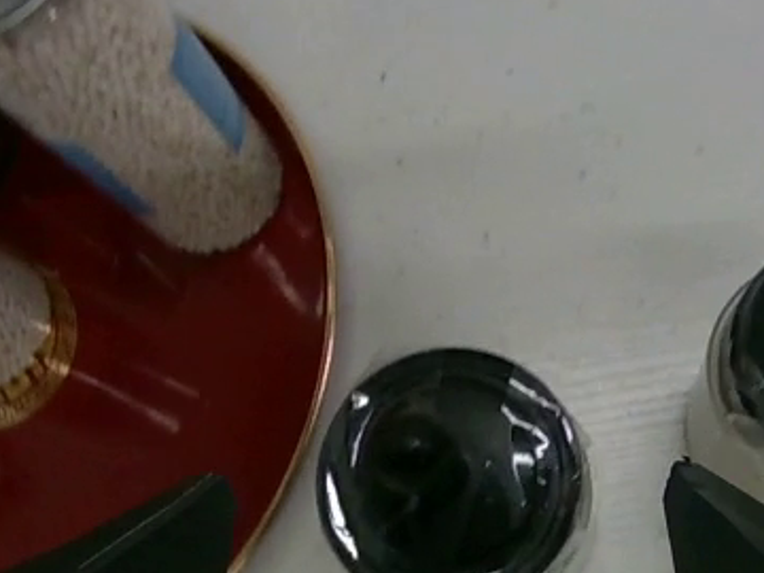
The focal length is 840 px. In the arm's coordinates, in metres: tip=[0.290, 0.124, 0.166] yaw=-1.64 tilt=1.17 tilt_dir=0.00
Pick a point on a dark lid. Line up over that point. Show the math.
Dark lid: pixel (450, 478)
Spot straight below the gripper: (469, 506)
Gap right in the picture ≈ -0.003 m
Gap up in the picture ≈ 0.005 m
Picture right, in the arm's axes = (cos(yaw), sin(yaw)) = (cos(-1.64), sin(-1.64)) = (-0.069, -0.998)
Picture up, in the arm's axes = (-sin(yaw), cos(yaw)) = (0.998, -0.069)
Move = gap right × picture right + gap up × picture up = -0.003 × (-0.069, -0.998) + 0.005 × (0.998, -0.069) = (0.005, 0.003) m
Target = tip + move = (0.290, 0.124) + (0.005, 0.003) = (0.295, 0.127) m
Length of the move = √(0.005² + 0.003²) = 0.006 m
Lined up before moving (within 0.02 m)? 0.006 < 0.02, so yes
